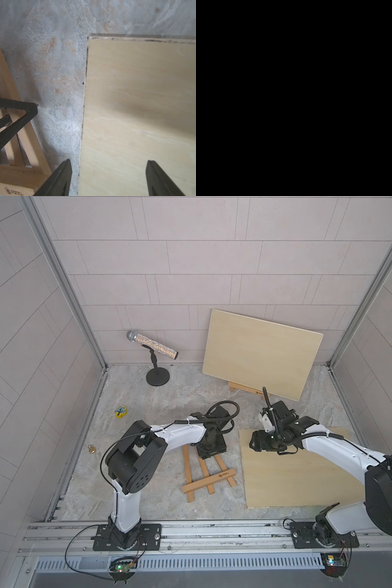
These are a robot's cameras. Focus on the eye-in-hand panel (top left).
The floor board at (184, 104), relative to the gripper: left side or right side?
Right.
